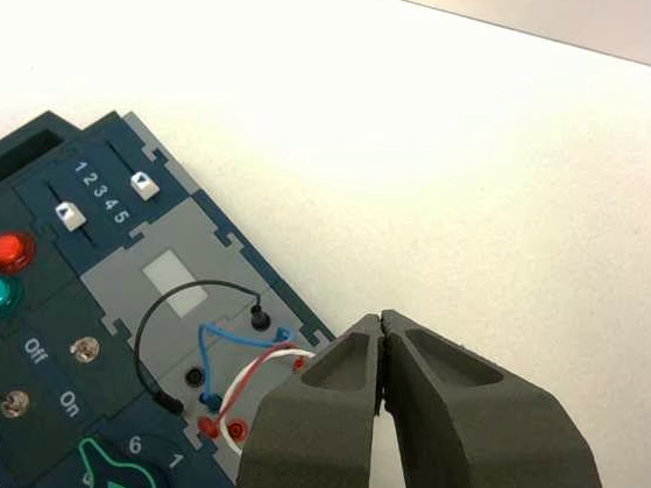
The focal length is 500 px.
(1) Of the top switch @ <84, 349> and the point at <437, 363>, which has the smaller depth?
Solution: The point at <437, 363>.
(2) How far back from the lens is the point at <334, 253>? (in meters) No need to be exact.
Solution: 0.46 m.
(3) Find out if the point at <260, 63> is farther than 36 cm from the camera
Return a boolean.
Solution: True
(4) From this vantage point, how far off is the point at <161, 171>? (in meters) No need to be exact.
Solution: 0.40 m.
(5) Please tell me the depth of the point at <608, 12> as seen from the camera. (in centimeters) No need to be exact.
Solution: 50 cm.
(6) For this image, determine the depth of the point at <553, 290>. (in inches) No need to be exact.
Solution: 17 in.
